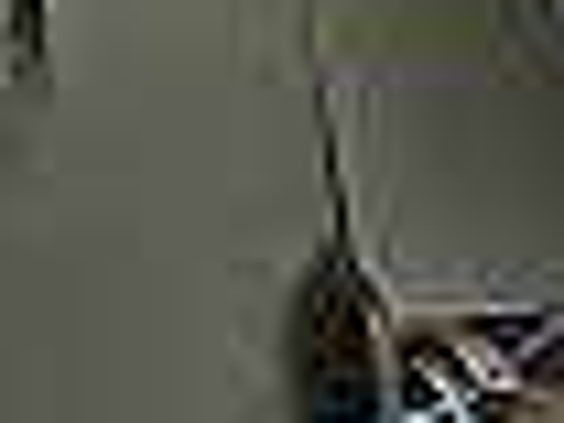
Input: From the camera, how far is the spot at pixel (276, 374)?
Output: 421 millimeters.
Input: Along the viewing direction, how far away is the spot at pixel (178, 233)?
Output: 437 millimeters.
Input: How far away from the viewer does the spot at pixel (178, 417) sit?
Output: 410 millimeters.
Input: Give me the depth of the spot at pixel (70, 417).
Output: 405 millimeters.
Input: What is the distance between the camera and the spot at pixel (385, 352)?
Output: 386 millimeters.
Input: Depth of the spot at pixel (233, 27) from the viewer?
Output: 475 millimeters.
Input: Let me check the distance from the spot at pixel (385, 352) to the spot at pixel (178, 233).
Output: 110 millimeters.
